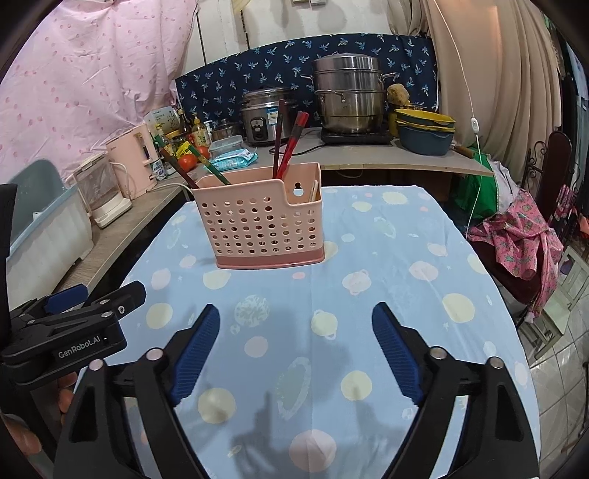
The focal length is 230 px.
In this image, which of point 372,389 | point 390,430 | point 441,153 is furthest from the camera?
point 441,153

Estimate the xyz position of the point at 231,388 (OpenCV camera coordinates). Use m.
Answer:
(-0.074, 0.161, 0.218)

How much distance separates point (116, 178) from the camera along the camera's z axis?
58.0cm

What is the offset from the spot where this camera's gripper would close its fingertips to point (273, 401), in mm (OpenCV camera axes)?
(-25, 128, 75)

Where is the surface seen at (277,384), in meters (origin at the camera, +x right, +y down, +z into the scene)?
(-0.021, 0.151, 0.219)

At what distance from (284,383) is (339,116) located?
85.0 cm

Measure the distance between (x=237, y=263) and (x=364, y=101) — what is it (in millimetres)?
733

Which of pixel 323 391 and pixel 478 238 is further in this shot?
pixel 478 238

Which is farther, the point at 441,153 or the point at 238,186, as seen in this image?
the point at 441,153

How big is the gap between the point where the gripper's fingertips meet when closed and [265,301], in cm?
19.1

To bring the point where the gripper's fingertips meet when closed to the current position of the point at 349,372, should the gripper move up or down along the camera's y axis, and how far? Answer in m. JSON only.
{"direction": "down", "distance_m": 0.100}

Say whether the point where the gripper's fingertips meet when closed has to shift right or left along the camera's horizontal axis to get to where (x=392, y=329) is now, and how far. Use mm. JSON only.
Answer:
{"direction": "right", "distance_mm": 38}

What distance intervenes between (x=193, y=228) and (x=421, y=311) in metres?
0.477

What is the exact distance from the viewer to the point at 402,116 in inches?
25.12

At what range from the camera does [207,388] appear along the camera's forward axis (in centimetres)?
21.7

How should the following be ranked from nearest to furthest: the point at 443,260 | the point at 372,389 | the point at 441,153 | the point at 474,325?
the point at 372,389, the point at 474,325, the point at 443,260, the point at 441,153

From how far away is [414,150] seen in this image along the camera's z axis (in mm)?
688

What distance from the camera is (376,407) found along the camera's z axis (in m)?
0.182

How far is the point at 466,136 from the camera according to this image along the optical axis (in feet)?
2.652

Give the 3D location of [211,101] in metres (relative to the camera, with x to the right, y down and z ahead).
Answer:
(-0.489, -0.843, 1.058)

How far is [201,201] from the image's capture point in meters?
0.305

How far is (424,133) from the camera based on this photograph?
60.6 cm

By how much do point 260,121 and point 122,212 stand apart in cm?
64.2

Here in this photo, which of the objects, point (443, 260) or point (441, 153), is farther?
point (441, 153)

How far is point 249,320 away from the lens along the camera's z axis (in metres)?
0.290

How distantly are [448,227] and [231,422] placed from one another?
49.1cm

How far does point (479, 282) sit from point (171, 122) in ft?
4.831
